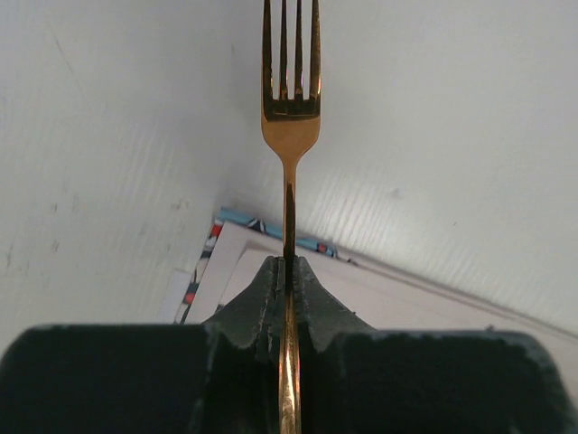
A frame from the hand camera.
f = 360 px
Prompt: depth check: point (362, 52) beyond point (507, 267)?
A. No
B. Yes
Response: A

Prompt: what is distance of point (368, 158) to the camera
A. 7.3 inches
B. 2.6 inches
C. 4.4 inches
Response: A

Prompt: Point (178, 258) and point (163, 206): distance?
A. 4.3 inches
B. 2.2 inches
C. 1.2 inches
Response: C

Prompt: Estimate the distance from the camera to point (167, 103).
A. 6.8 inches
B. 11.1 inches
Response: A

Prompt: Estimate the camera's range to point (178, 258).
A. 1.9 inches
B. 15.3 inches
C. 3.8 inches
D. 7.6 inches
Response: D

Prompt: What distance is point (536, 105) from the camera at?
A. 7.3 inches
B. 12.3 inches
C. 20.8 inches
D. 35.2 inches
Response: A

Prompt: how far away is point (536, 105) from point (167, 103)
A. 7.5 inches
B. 12.3 inches
C. 20.1 inches
Response: A

